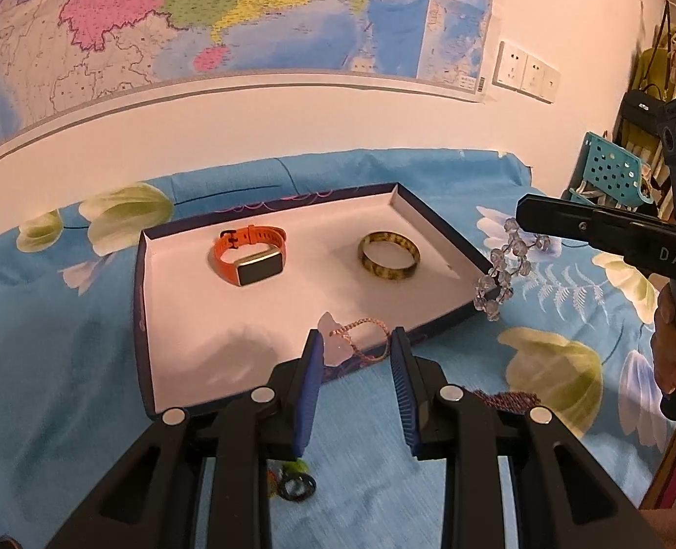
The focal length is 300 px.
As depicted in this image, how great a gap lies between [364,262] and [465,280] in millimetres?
104

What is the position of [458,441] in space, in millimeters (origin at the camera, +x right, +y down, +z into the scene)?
(28, 41, 60)

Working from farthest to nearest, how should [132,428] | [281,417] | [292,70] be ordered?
1. [292,70]
2. [132,428]
3. [281,417]

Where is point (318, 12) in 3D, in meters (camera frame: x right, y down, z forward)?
(-0.028, -0.291, 0.242)

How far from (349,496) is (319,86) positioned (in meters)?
0.395

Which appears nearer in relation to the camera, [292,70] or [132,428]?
[132,428]

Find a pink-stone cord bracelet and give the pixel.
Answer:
(352, 337)

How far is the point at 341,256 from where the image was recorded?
0.938ft

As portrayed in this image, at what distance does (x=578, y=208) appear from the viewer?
0.115m

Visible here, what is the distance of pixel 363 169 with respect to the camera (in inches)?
15.43

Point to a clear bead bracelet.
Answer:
(502,271)

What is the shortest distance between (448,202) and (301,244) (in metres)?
0.226

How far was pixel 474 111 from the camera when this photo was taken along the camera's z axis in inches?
16.84

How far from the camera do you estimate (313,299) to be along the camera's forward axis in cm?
24.5

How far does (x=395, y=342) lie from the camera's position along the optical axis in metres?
0.112

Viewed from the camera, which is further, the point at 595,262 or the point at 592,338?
the point at 595,262

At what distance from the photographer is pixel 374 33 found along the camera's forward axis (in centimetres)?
28.2

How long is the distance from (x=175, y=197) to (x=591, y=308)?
1.640 ft

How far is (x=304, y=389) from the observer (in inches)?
3.42
